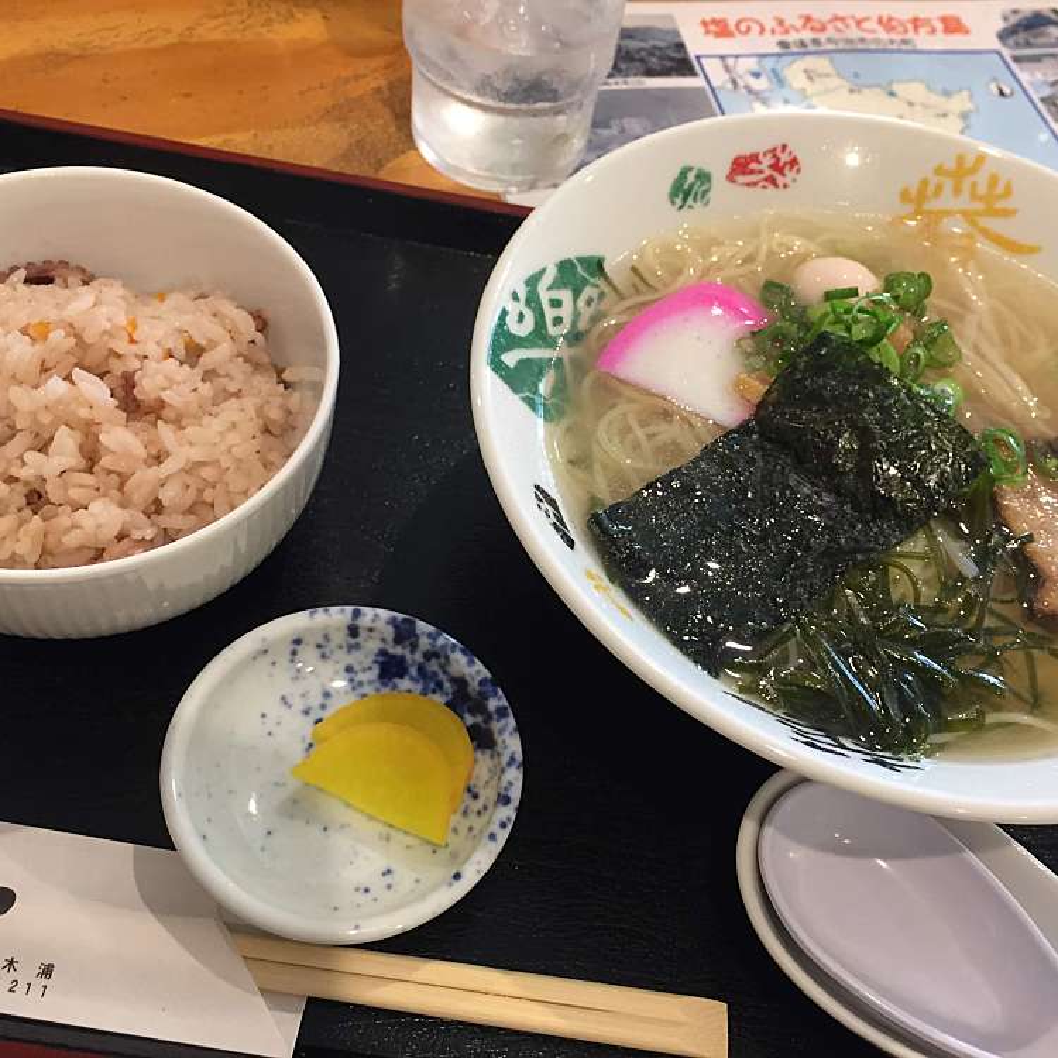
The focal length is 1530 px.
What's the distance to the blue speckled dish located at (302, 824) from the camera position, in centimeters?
40.1
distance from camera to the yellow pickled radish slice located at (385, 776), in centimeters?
40.3
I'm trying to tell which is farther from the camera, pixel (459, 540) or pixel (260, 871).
pixel (459, 540)
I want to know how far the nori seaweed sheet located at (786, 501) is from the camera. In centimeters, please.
41.5
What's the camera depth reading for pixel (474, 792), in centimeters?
40.5
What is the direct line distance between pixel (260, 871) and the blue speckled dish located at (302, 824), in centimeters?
1.8
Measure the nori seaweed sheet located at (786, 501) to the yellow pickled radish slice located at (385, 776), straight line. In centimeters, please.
13.0
